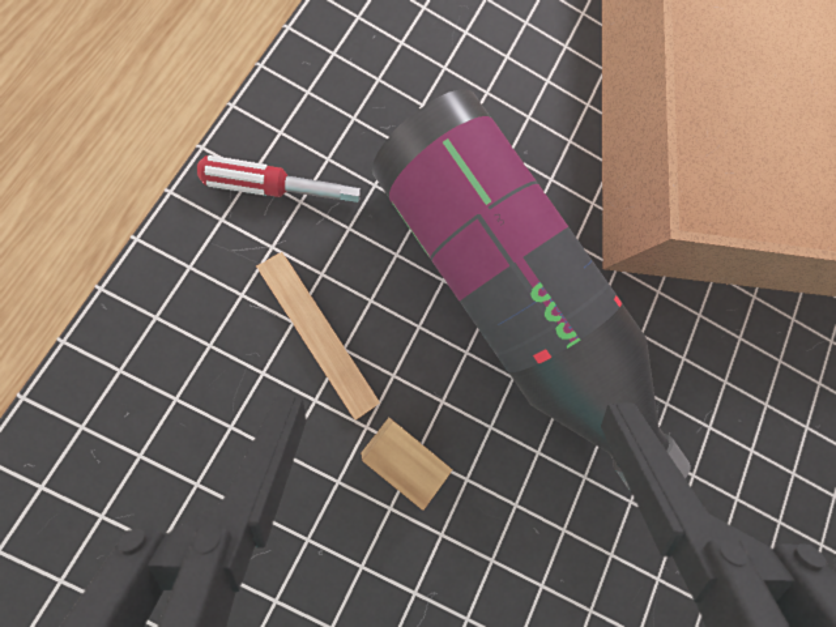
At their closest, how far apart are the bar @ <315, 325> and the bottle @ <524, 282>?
60 millimeters

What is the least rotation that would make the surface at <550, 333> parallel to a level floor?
32°

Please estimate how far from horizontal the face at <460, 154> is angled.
10°

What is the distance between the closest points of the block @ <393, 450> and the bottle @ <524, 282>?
48 millimeters

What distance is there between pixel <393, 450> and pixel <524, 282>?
94 millimeters

